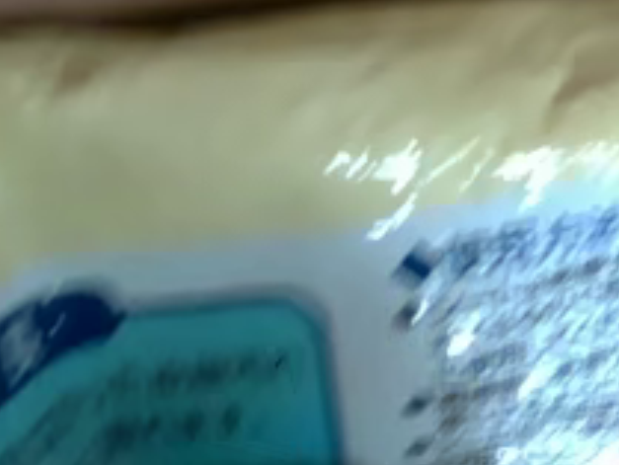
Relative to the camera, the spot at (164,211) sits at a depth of 6.9 centimeters.
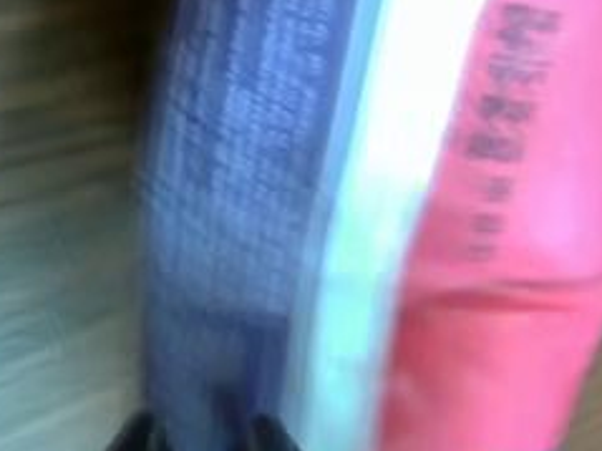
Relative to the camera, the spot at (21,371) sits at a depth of 21.5 centimeters.
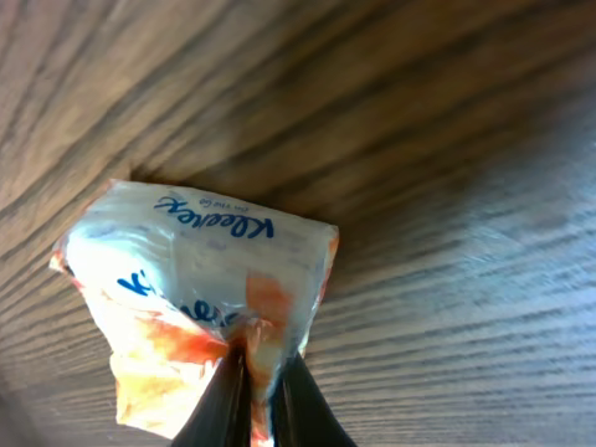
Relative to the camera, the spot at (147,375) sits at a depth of 10.2 centimeters.
